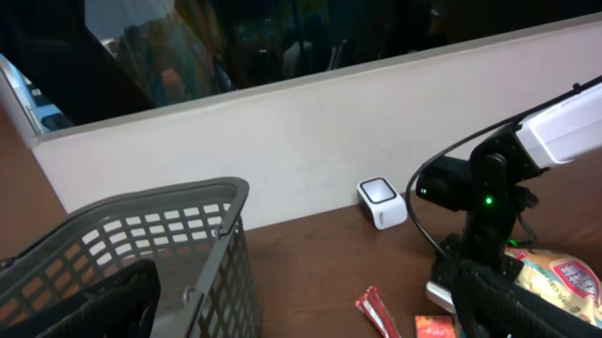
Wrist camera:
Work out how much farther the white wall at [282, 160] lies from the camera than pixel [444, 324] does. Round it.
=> 14 inches.
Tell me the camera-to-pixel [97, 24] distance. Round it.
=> 27 inches.
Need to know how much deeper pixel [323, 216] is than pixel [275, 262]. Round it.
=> 5 inches.
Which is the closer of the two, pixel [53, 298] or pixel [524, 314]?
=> Pixel [524, 314].
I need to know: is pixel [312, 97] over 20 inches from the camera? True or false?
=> True.
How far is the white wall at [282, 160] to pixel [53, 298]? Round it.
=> 21 inches.
